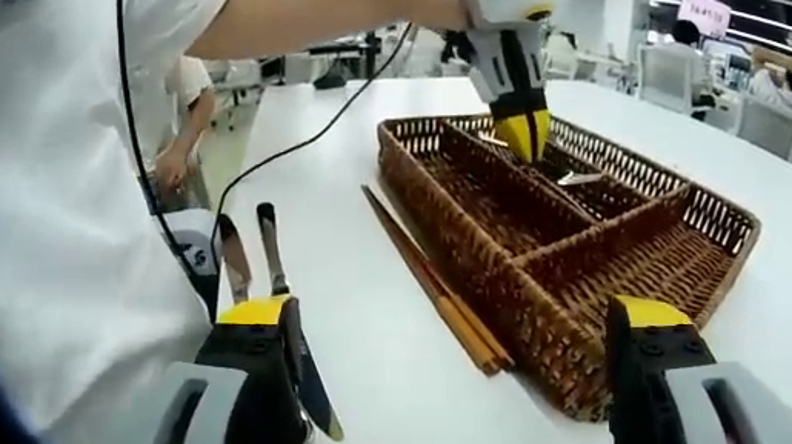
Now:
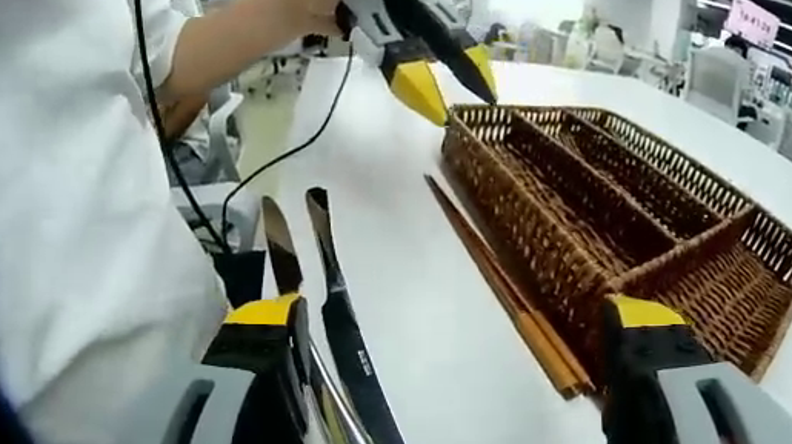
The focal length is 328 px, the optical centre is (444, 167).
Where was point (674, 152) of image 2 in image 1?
[607, 144]
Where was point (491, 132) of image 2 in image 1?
[425, 143]
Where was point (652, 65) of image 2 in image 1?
[608, 67]
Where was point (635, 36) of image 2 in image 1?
[589, 40]
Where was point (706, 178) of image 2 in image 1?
[640, 165]
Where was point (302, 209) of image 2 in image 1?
[253, 224]
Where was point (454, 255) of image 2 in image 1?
[385, 253]
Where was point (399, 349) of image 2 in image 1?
[332, 334]
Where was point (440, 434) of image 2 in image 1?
[368, 406]
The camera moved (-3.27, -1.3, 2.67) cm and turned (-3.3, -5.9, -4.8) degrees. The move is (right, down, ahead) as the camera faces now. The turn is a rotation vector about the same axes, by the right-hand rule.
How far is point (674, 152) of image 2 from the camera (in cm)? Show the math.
Match in image 1: (607, 144)
Lens distortion: too large to triangulate
Estimated depth ~ 31.8 cm
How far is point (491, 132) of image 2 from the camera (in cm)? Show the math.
Match in image 1: (425, 143)
Lens distortion: small
Corrected for the turn = (425, 143) rotated by (3.3, 5.9, 4.8) degrees = (462, 124)
Shift in x = 462 - 491 = -29 px
Pixels from centre = 462 - 444 = 18 px
Depth = (focal length * move right - pixels from centre * move ahead) / shift = (328 * (-3.27) - 18 * 2.67) / (-29) = (-1072.56 - 48.06) / (-29) = -1120.62 / (-29) = 38.6 cm
